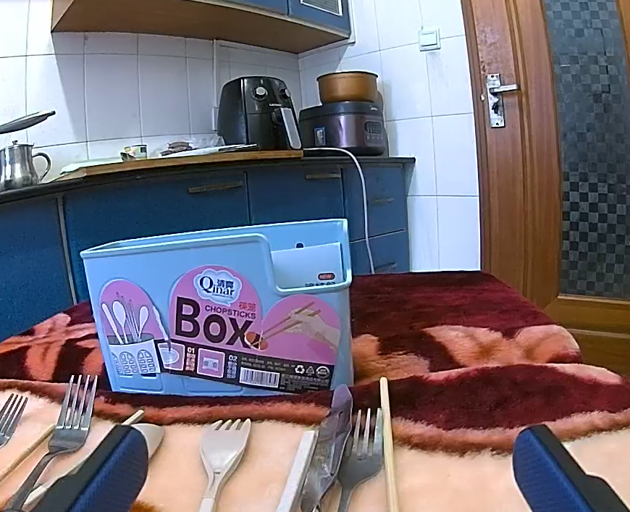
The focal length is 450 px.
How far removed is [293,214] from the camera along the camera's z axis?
3.968 feet

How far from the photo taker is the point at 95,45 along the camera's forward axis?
3.937 ft

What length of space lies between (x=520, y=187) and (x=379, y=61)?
2.488ft

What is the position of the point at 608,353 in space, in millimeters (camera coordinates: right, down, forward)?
(955, 293, 1192)

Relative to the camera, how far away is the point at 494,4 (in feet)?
3.993

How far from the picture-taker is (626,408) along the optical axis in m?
0.206

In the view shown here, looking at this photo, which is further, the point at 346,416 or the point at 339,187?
the point at 339,187

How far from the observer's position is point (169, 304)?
11.08 inches

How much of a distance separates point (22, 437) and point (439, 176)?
61.24 inches

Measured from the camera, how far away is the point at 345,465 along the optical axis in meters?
0.195

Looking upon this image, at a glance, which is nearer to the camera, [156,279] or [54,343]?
[156,279]

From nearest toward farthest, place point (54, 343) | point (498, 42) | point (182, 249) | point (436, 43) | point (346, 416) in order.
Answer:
point (346, 416), point (182, 249), point (54, 343), point (498, 42), point (436, 43)

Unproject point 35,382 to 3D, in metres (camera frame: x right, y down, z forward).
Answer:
(-0.240, 0.101, 0.314)

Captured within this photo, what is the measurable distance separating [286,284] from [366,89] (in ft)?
4.495

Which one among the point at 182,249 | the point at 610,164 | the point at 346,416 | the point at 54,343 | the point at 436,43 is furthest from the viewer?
the point at 436,43

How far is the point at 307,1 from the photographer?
146.7cm

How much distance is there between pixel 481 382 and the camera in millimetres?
260

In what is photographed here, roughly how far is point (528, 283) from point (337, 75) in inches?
38.64

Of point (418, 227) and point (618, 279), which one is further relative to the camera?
point (418, 227)

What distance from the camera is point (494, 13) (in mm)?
1224

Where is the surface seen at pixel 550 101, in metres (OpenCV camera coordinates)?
(0.727, -0.501, 1.195)

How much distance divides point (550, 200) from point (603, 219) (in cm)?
18.5

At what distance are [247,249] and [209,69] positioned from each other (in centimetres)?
149.3
